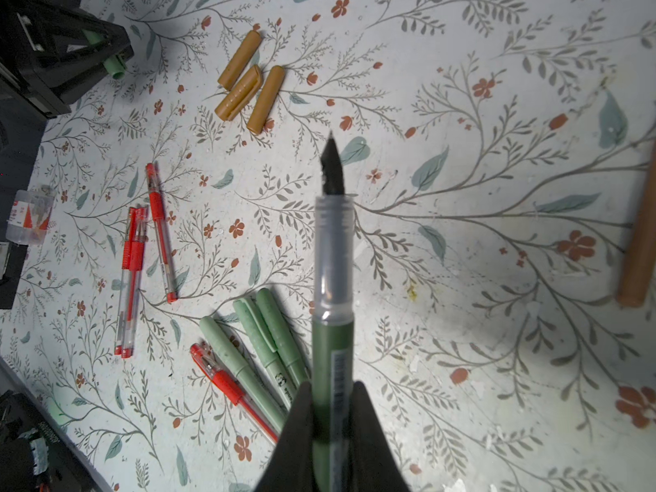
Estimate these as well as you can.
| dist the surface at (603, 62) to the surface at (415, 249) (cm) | 14 |
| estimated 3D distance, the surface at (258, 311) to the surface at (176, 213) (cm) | 15 |
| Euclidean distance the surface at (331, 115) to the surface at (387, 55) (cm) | 6 |
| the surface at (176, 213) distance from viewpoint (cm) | 29 |
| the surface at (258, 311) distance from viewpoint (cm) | 22 |
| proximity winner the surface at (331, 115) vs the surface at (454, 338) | surface at (454, 338) |
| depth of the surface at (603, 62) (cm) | 15 |
